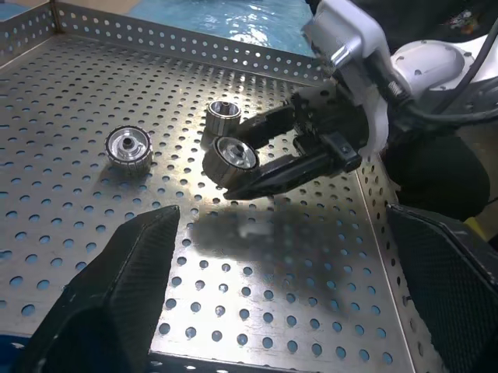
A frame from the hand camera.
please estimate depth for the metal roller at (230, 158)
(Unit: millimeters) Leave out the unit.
223

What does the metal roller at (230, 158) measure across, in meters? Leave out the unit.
0.039

